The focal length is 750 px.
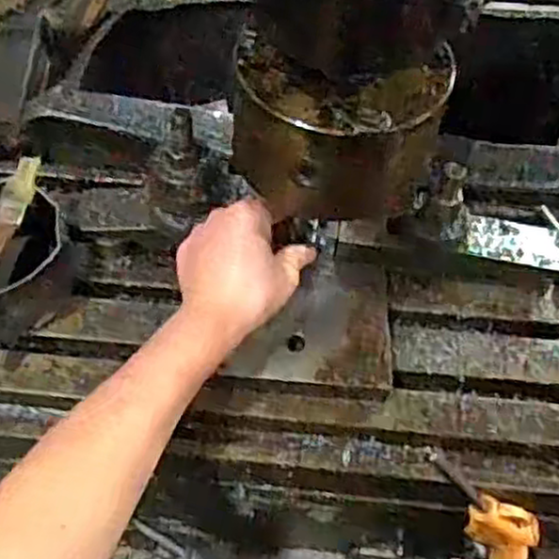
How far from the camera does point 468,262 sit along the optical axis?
0.559 m

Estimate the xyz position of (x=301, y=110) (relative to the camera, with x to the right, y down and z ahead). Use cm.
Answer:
(1.2, -9.1, 39.7)

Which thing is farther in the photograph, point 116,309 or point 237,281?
point 116,309

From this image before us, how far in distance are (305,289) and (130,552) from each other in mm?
282

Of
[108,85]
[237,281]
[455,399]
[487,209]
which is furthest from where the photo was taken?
[108,85]

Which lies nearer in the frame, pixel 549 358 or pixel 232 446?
pixel 232 446

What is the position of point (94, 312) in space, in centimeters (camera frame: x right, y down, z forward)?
(-13.6, 2.5, 54.3)

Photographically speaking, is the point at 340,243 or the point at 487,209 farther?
the point at 487,209

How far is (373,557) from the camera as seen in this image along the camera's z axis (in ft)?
1.991

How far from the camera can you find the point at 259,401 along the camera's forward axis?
0.504 meters

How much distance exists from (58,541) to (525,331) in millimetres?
373

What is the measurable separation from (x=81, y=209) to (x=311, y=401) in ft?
0.732

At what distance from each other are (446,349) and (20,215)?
1.024 feet

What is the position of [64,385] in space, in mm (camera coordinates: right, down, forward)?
(-145, 71, 497)

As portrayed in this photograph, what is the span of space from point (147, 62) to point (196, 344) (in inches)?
16.44

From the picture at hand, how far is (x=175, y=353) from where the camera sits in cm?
41.9

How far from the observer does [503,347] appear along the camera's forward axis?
542mm

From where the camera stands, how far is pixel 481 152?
0.617m

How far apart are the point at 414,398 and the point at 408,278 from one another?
97mm

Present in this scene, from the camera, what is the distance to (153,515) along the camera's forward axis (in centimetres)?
60.5

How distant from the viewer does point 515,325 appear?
0.569 meters

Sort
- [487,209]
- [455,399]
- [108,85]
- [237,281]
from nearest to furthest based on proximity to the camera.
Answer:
[237,281] → [455,399] → [487,209] → [108,85]

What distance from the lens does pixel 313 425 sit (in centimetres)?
50.9
